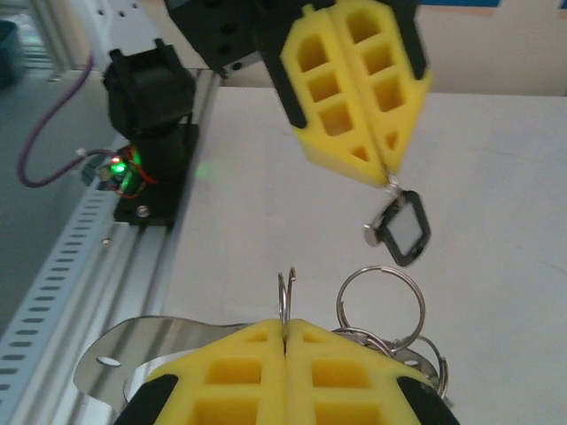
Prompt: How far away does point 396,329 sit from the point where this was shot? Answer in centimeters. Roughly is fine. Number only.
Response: 31

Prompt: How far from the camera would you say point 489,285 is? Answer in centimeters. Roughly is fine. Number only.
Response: 35

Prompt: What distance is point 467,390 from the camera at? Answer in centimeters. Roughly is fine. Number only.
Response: 28

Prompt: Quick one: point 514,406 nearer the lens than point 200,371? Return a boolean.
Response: False

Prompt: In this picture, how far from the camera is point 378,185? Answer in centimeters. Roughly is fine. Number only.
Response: 13

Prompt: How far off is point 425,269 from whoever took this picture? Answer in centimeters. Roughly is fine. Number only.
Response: 36

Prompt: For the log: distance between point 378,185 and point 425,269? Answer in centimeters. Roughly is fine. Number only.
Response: 27

